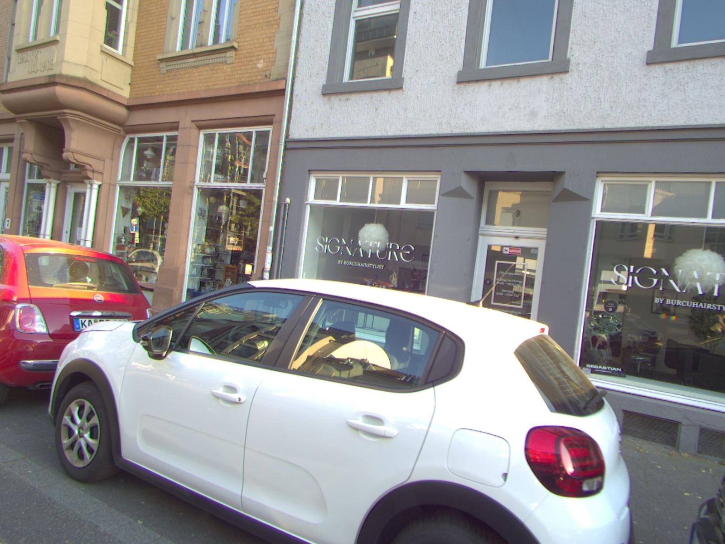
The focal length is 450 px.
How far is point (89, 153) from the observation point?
990 cm

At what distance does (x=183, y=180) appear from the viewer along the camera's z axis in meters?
9.10

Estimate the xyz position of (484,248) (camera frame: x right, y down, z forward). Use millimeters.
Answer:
(1831, -346, 6671)

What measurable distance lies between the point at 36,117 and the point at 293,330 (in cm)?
963

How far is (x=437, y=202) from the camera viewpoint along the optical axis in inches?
257

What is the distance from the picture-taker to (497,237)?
6.57m

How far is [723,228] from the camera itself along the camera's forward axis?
192 inches

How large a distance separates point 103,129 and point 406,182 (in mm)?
7224

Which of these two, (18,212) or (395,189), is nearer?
(395,189)

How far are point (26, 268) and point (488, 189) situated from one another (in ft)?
18.6

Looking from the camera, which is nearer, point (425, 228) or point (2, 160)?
point (425, 228)

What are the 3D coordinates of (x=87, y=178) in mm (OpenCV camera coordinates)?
(-6020, -1967, 10045)

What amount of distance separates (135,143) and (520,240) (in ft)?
28.1

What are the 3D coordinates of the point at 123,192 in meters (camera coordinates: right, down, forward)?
(-5.51, -1.76, 10.55)

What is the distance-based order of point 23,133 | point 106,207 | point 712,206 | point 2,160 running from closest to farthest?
point 712,206 < point 106,207 < point 23,133 < point 2,160

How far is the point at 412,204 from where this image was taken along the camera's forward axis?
671cm

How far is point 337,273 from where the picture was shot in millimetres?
9005

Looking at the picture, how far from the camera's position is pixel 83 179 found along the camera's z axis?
10553 mm

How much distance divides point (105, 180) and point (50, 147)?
1.83 m

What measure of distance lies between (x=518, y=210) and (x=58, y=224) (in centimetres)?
1058

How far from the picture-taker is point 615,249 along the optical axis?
32.6 feet

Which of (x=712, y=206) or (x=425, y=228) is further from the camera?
(x=425, y=228)

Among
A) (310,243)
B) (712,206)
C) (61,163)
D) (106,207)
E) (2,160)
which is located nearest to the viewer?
(712,206)
